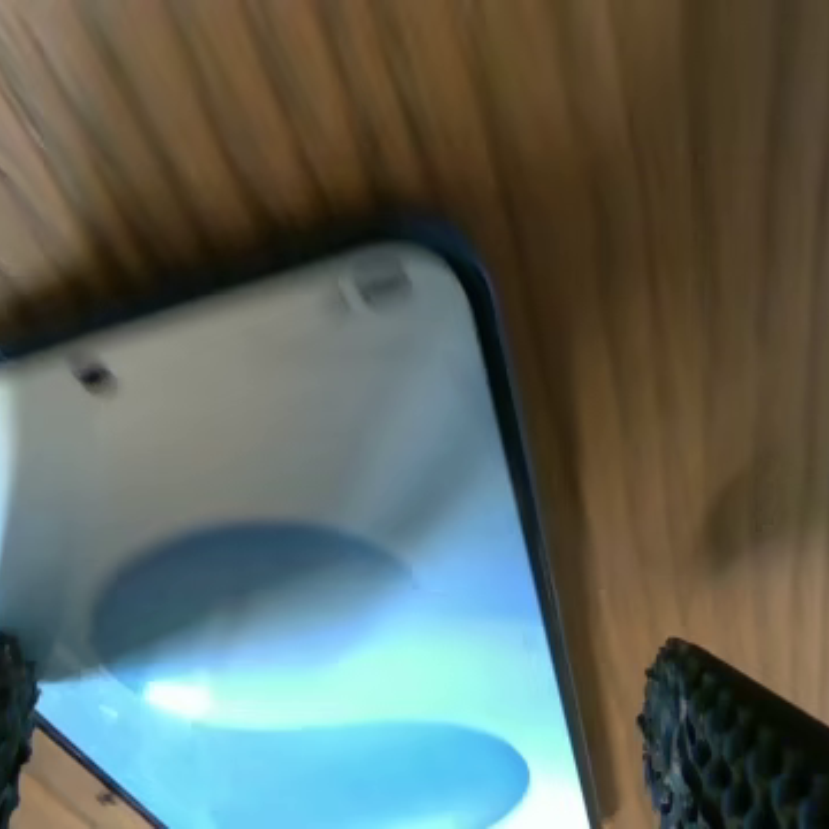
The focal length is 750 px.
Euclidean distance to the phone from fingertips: 3 cm
